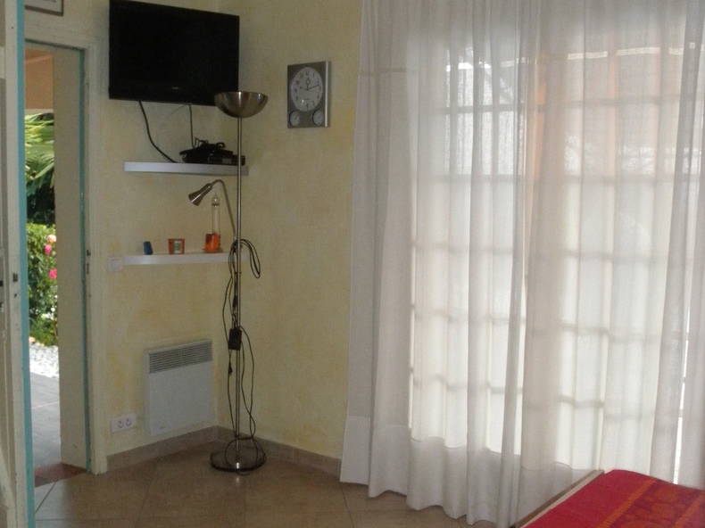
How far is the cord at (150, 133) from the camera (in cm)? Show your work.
Edge pixels: (137, 101), (172, 162)
Real size ≈ 35.7 cm
Size in the image = √((172 − 137)² + (162 − 101)²) = 70 px
Focal length ≈ 760 px
Depth = focal length × real size / size in the image = 760 × 35.7 / 70 = 387.6 cm
